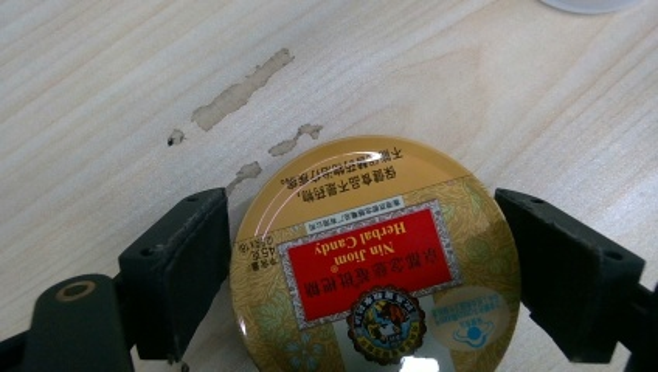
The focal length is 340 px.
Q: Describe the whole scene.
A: A round gold Nin Jiom Herbal Candy tin with a red label sits between two black gripper jaws, its text appearing upside down. The surface beneath is pale wood grain with a few worn or stained brownish patches. Part of a whitish, rounded object shows at the top right edge.
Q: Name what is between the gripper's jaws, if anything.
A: A round gold candy tin
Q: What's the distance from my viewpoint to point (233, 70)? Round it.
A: Looking through the camera, point (233, 70) is about 11 centimetres away.
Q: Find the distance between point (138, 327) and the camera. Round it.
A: Measured from the camera, point (138, 327) is 6 centimetres away.
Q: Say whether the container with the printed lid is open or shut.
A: Shut
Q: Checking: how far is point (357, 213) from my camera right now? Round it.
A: The camera is separated from point (357, 213) by 8 centimetres.
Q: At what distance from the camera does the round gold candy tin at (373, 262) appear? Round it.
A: Measured from the camera, the round gold candy tin at (373, 262) is 8 centimetres away.
